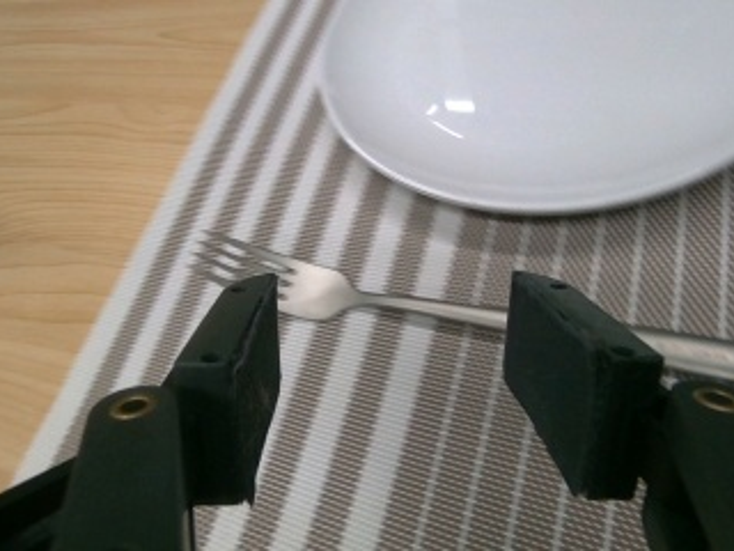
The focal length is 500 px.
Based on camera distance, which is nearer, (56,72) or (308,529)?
(308,529)

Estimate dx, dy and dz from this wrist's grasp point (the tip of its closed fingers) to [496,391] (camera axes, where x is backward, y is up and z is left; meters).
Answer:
(-0.055, -0.032, -0.038)

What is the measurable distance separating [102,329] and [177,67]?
16.6 cm

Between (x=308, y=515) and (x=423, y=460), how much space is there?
0.042 m

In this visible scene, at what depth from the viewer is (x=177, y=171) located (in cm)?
25.3

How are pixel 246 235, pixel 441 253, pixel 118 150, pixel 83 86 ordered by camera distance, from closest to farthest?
pixel 441 253 < pixel 246 235 < pixel 118 150 < pixel 83 86

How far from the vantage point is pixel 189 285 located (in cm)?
21.8

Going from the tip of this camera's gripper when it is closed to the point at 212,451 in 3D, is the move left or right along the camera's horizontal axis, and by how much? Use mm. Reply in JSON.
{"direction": "left", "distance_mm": 28}

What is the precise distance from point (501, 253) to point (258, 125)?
0.142 metres

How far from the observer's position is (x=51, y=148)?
29.0 centimetres

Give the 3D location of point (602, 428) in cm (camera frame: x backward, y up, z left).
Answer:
(-7.1, -2.2, -3.3)

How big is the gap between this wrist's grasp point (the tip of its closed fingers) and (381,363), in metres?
0.073

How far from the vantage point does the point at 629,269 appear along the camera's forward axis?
6.92 inches

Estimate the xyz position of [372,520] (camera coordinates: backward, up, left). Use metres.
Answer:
(-0.159, -0.078, -0.002)

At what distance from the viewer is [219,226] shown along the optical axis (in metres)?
0.230

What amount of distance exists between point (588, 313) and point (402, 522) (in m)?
0.106

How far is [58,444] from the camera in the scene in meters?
0.199

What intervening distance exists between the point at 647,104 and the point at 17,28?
0.430m

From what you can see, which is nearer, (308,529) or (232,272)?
(308,529)

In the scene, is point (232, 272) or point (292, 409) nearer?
point (292, 409)

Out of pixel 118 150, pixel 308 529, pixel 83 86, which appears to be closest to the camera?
pixel 308 529

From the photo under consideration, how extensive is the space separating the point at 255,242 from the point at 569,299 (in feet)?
0.520

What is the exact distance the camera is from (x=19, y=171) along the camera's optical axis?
287 millimetres

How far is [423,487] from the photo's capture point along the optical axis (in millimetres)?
159

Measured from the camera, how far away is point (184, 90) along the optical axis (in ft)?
0.924

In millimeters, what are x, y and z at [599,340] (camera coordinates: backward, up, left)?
(-73, -9, -34)

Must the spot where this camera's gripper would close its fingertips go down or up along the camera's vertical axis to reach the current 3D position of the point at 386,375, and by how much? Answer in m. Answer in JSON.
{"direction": "down", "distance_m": 0.029}
